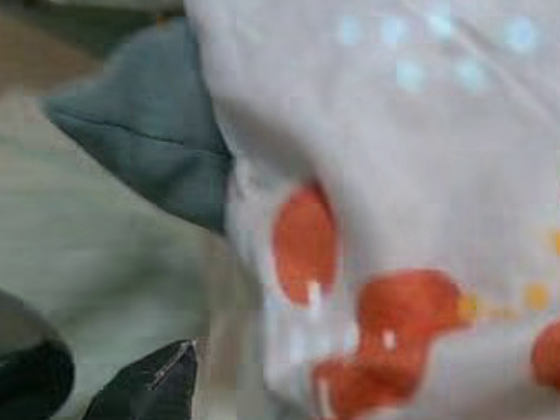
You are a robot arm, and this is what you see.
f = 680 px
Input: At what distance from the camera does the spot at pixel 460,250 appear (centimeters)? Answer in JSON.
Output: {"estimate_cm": 12.9}
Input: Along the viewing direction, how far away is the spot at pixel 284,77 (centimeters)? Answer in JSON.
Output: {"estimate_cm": 16.9}
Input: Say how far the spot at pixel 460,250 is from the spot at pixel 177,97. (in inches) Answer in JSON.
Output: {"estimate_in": 6.3}
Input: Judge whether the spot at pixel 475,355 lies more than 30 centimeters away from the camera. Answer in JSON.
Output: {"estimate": false}
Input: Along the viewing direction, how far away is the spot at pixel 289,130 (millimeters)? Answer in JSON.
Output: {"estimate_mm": 162}
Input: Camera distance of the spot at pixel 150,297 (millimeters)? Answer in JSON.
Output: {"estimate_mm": 861}
